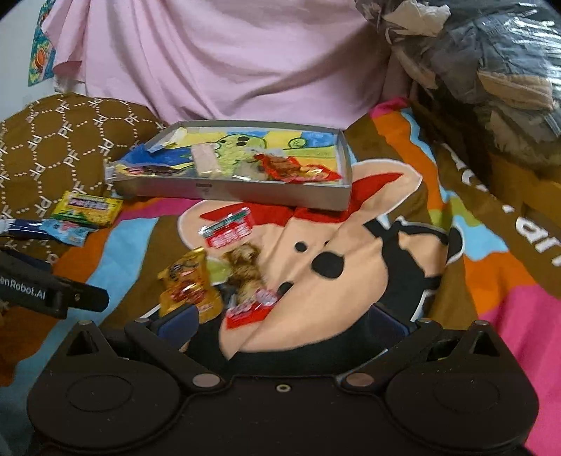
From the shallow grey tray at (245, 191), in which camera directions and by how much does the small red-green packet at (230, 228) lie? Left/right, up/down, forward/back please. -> left by 1.8 cm / down by 4.6 cm / back by 0.6 cm
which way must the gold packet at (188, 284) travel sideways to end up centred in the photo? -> right
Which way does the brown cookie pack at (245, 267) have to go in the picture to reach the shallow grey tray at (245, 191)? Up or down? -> up
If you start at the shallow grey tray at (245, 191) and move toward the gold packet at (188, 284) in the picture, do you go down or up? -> down
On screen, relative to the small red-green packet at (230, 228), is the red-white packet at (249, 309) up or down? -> down
